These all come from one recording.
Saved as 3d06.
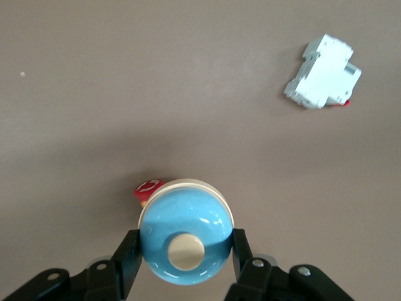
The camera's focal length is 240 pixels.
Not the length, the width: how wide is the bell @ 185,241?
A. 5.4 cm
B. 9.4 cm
A
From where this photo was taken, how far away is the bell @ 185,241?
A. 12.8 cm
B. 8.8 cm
A
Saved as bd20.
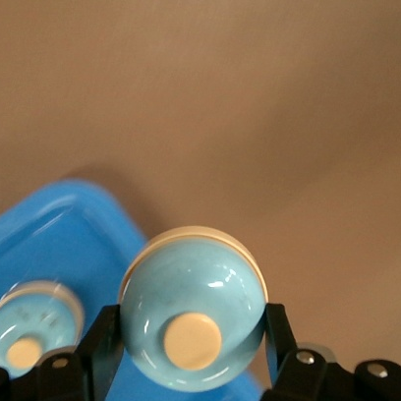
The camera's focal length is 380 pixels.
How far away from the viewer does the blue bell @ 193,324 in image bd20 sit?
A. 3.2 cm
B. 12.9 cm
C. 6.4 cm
B
